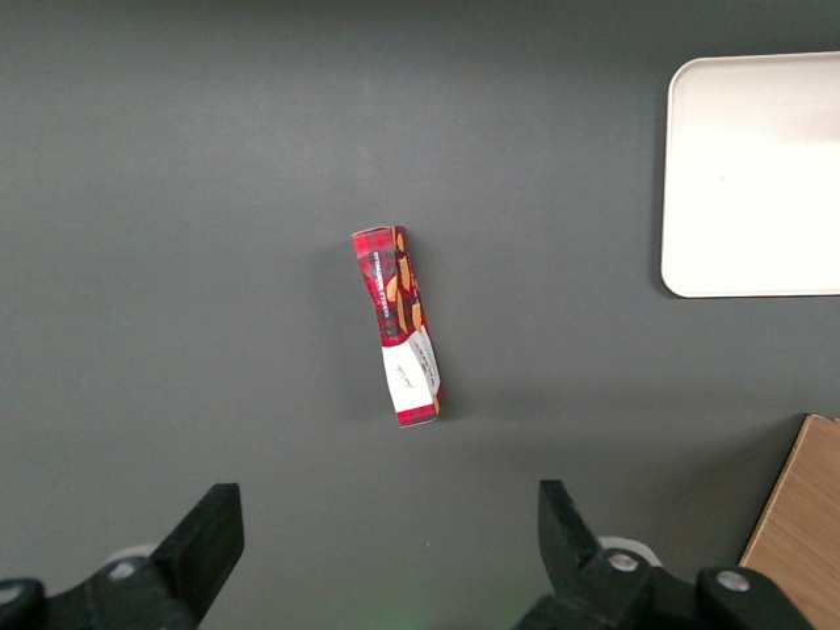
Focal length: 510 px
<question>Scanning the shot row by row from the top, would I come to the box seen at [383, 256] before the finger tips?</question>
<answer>yes</answer>
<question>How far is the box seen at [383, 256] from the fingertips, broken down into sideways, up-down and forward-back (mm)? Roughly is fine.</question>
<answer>left 28, then up 58, then forward 392</answer>
